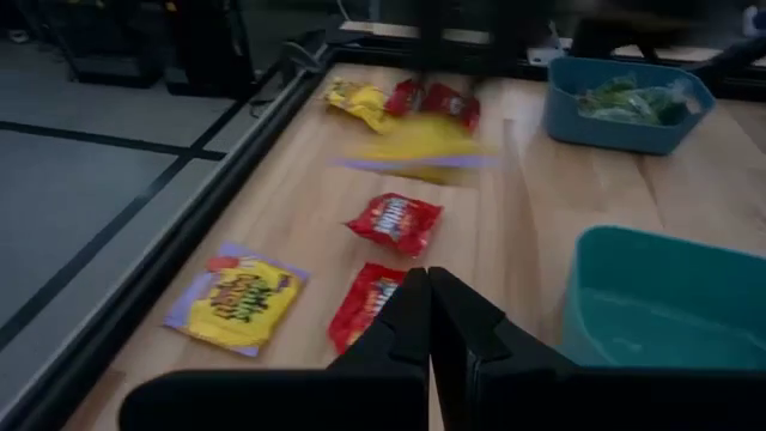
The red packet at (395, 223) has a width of 6 cm.
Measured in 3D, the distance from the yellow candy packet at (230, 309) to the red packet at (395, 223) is 14 cm.
